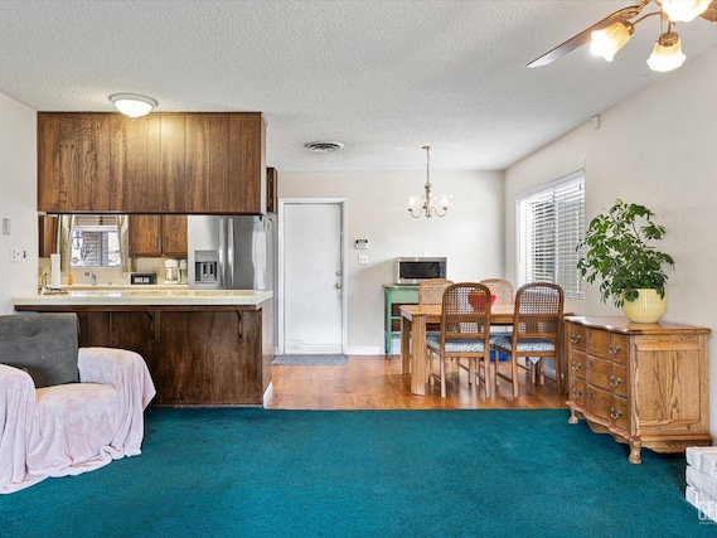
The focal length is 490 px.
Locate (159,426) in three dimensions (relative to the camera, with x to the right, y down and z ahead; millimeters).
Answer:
(-1329, 1050, 3225)

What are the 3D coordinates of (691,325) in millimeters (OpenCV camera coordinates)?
(1924, 329, 2896)

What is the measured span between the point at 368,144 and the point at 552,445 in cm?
308

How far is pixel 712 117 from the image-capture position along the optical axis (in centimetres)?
277

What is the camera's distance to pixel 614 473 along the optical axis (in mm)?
2588

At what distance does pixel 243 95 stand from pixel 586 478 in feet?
10.3

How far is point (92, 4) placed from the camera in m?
2.19

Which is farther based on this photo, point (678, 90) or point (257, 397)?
point (257, 397)

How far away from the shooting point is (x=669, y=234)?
3.12 metres

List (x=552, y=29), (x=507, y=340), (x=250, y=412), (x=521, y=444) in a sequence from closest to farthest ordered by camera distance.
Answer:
(x=552, y=29) < (x=521, y=444) < (x=250, y=412) < (x=507, y=340)

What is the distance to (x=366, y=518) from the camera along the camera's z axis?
2.09 metres

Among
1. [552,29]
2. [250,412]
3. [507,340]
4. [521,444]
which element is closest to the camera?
[552,29]

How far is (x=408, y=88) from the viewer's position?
329 centimetres

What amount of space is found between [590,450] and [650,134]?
6.80 ft

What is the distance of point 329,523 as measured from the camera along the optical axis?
80.4 inches

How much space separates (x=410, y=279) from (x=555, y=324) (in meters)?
1.99

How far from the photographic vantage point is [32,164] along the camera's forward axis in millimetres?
3674

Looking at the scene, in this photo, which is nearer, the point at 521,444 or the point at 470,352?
the point at 521,444

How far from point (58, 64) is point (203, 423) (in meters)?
2.41

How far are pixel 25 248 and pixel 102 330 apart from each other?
835mm

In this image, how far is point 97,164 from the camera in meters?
3.79

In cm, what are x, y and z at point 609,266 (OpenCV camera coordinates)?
(154, -2, 306)

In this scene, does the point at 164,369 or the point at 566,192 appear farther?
the point at 566,192
